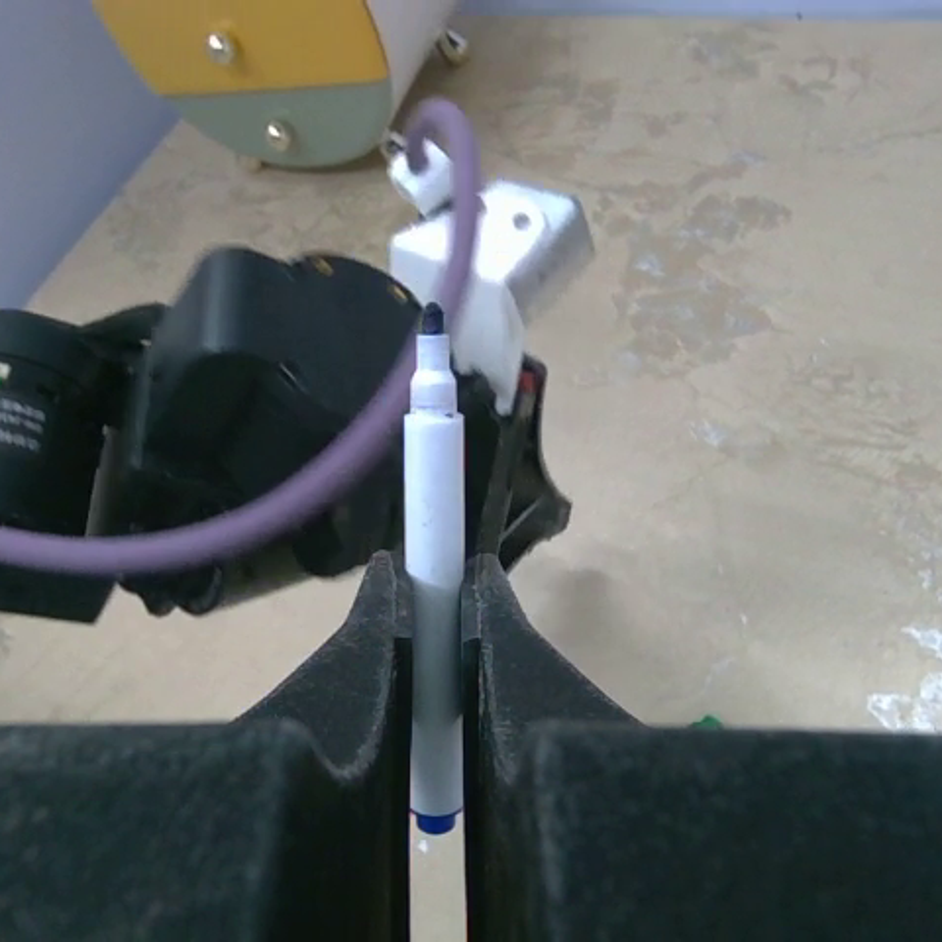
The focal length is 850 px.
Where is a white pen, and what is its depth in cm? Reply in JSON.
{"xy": [436, 521], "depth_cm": 12.5}
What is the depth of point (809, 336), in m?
0.47
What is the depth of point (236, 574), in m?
0.25
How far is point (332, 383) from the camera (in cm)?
20.0
